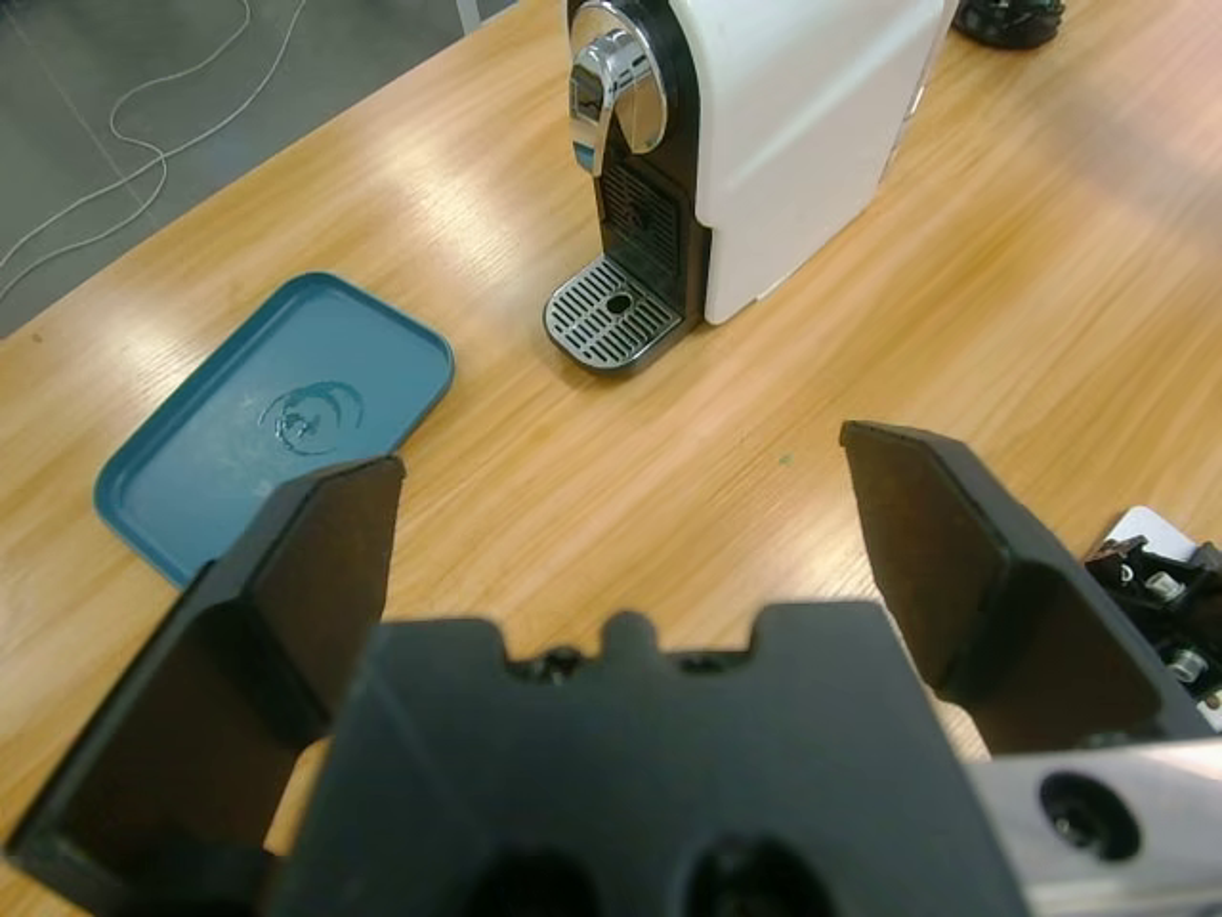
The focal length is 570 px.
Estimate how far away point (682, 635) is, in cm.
34.3
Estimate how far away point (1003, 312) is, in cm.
40.8
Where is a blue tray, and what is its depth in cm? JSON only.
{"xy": [325, 381], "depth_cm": 42.0}
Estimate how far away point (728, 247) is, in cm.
34.3
